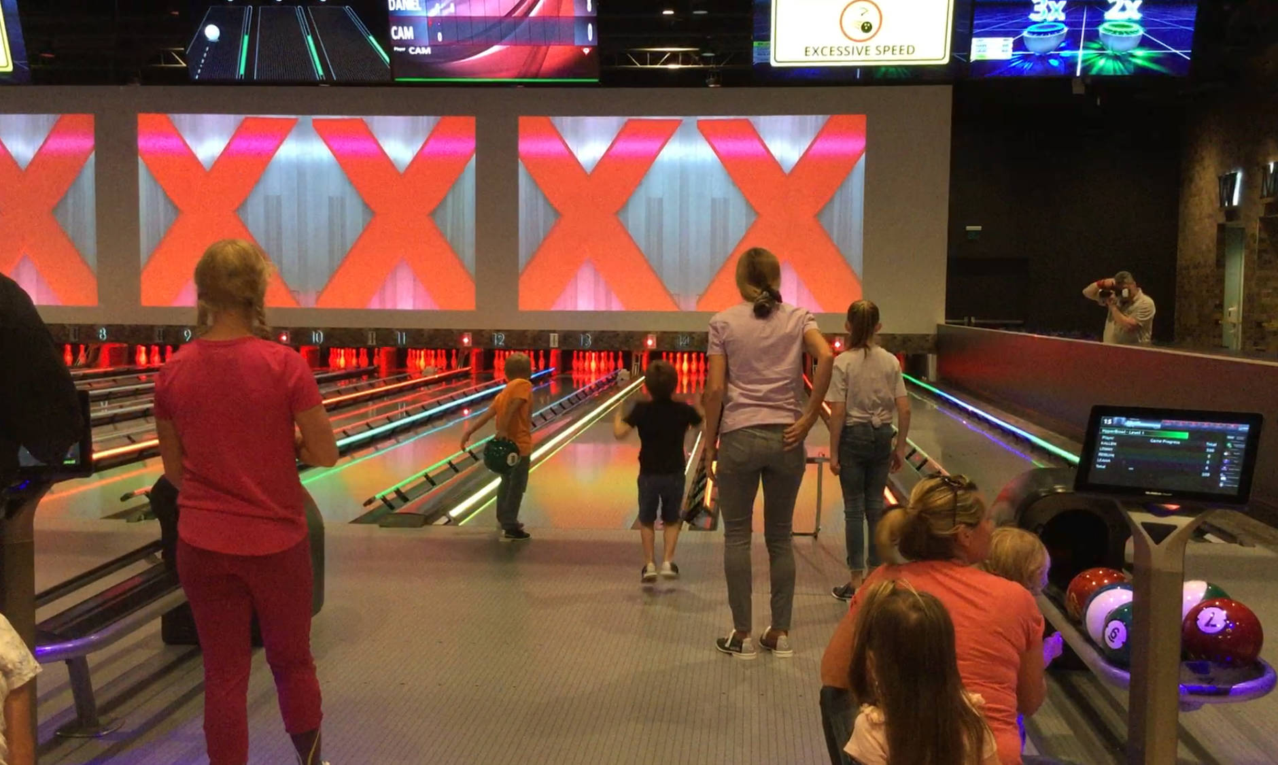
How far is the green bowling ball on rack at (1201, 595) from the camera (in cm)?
252.1
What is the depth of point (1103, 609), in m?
2.529
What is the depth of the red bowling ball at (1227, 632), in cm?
236.5
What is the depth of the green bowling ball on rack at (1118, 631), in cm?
242.2
